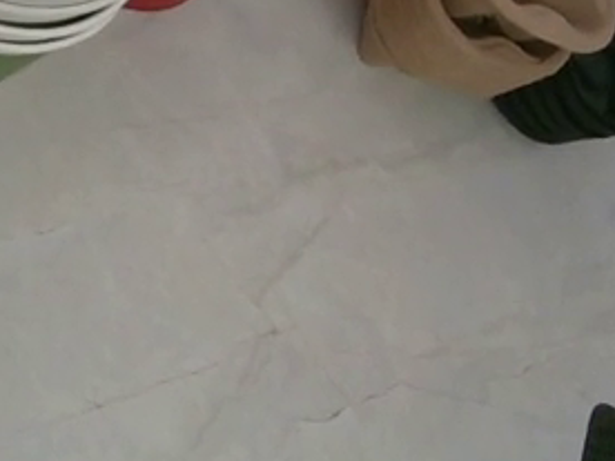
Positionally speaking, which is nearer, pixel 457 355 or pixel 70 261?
pixel 70 261

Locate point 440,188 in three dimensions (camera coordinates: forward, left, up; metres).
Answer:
(0.519, -0.077, 0.026)

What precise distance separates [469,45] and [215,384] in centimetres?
20.4

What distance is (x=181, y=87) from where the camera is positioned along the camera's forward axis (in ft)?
1.420

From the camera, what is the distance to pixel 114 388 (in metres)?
0.397

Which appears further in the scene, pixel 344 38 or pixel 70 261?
pixel 344 38

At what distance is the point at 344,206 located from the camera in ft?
1.572

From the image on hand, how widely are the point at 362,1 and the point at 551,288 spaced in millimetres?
213

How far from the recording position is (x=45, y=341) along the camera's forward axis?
382 mm

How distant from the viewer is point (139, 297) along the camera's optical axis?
0.408 m

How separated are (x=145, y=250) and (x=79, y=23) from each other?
0.156 m

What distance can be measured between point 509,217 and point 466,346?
0.087m

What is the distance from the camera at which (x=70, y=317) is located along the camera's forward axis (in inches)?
15.33

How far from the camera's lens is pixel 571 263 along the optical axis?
1.878 ft

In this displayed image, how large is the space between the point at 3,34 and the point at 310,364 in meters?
0.245

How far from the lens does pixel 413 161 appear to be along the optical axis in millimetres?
511

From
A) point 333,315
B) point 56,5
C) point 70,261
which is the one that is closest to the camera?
point 56,5

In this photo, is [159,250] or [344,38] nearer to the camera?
[159,250]

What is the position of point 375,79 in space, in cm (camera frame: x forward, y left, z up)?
(50.3, -3.9, 8.8)

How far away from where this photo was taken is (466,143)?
21.10 inches

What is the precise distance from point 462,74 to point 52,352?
0.241 meters

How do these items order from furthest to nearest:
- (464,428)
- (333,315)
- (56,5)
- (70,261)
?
(464,428)
(333,315)
(70,261)
(56,5)

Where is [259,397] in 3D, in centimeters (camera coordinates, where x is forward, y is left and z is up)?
(43.7, 2.4, -8.0)
